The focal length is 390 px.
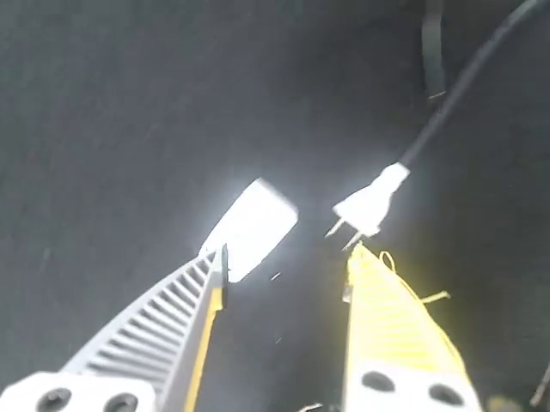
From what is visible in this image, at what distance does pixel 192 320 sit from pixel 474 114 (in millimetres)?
190

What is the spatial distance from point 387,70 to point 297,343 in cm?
16.5

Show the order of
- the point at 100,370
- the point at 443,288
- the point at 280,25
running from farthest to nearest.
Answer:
the point at 443,288, the point at 280,25, the point at 100,370

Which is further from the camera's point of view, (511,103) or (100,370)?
(511,103)

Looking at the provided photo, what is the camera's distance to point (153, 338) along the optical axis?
8.7cm

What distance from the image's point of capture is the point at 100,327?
236 mm

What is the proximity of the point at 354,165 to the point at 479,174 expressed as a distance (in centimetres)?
6.9

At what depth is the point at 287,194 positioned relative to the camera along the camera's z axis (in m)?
0.220

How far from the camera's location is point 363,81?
0.207 m

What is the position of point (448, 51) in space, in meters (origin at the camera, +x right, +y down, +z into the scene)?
(0.095, -0.077, 0.204)

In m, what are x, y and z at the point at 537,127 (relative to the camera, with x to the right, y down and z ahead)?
(0.147, -0.039, 0.212)

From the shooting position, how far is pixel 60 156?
21.6 cm

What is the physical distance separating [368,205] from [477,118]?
0.074 m

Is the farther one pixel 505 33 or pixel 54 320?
pixel 54 320

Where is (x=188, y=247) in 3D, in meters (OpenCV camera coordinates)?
(-0.044, 0.028, 0.226)

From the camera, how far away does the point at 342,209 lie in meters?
0.222

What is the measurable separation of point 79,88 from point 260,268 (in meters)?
0.140

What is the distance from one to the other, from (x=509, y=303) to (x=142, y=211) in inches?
8.70

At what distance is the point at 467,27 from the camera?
0.663 ft

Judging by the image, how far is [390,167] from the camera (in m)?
0.216

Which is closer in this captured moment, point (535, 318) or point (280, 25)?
point (280, 25)

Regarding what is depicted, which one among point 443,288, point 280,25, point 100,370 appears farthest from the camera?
point 443,288

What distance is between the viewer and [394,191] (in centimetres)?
21.9
